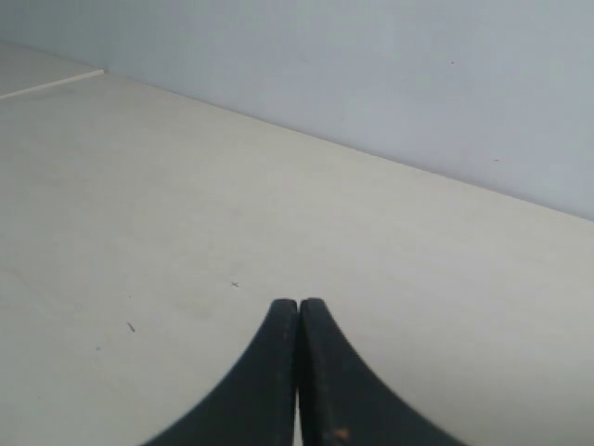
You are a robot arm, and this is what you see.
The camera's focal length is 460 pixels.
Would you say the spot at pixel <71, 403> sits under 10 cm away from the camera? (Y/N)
N
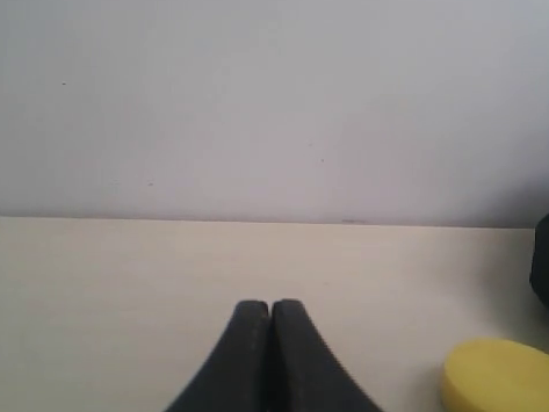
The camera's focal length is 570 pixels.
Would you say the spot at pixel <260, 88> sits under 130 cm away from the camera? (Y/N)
Y
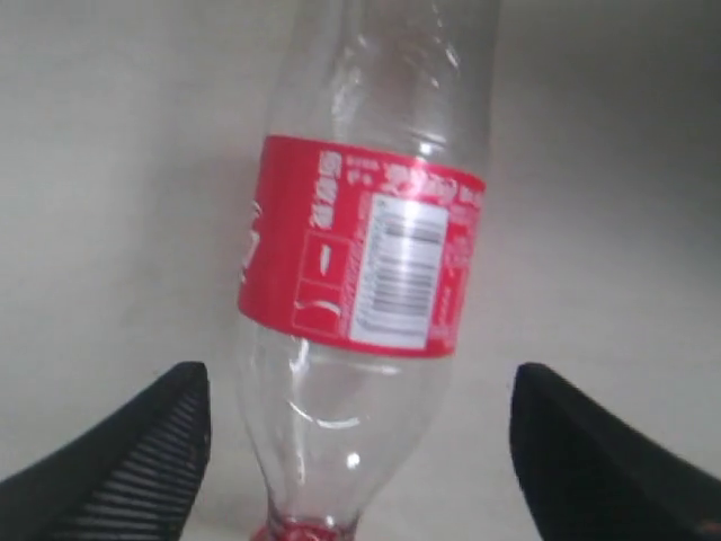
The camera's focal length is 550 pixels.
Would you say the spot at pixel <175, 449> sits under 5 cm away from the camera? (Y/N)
N
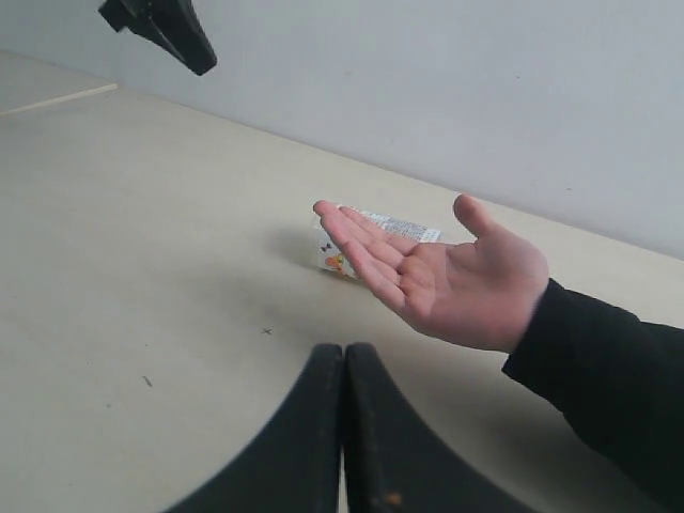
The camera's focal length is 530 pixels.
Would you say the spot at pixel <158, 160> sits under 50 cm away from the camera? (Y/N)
N
